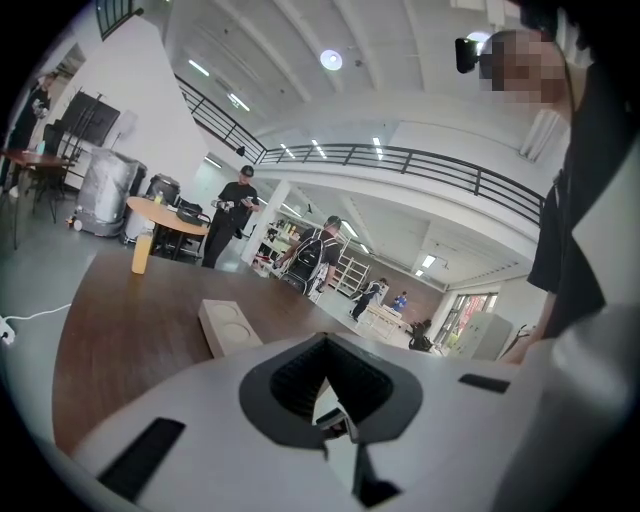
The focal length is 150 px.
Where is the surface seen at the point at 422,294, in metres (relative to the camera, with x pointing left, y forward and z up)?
(-3.950, 5.301, -1.441)

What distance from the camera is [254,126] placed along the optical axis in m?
5.330

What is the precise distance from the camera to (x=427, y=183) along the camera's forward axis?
179.7 centimetres

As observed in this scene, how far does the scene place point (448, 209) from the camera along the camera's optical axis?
1658 mm

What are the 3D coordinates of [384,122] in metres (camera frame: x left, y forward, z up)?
(-1.769, 3.305, 3.895)

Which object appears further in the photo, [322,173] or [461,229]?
[322,173]

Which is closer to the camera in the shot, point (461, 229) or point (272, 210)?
point (461, 229)

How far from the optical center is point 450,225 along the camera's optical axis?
1.733m

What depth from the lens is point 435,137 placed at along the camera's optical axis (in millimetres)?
2164

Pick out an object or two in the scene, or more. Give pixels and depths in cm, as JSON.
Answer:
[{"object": "box", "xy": [226, 326], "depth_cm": 35.2}]

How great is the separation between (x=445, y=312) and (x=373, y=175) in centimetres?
573.6

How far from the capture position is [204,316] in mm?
355

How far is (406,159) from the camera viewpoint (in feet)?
7.455

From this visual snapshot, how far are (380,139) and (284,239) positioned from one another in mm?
4392

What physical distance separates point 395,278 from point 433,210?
4605 millimetres

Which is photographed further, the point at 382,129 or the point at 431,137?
the point at 382,129

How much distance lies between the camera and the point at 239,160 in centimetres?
404.7

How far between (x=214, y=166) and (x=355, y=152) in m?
4.777
